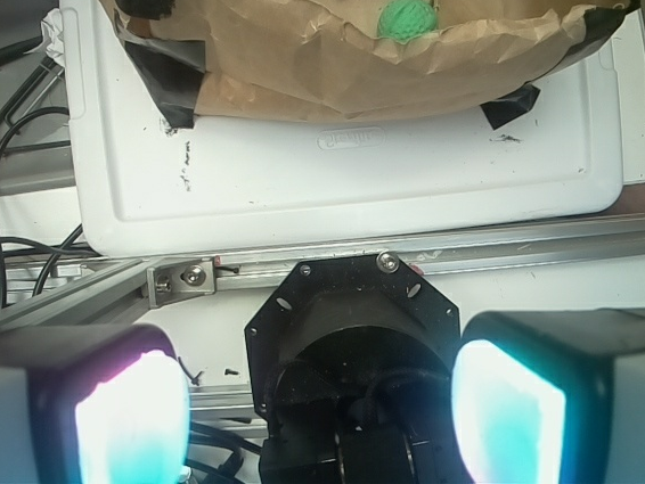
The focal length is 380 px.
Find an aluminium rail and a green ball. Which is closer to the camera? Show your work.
Aluminium rail: pixel (507, 246), depth ≈ 27.8 cm
Green ball: pixel (406, 21), depth ≈ 24.1 cm
Depths: 24.1 < 27.8
Closer: green ball
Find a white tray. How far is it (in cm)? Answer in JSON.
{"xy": [360, 182], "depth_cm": 28.0}
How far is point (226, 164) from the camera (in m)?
0.281
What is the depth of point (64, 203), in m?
0.294
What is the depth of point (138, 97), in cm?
28.1
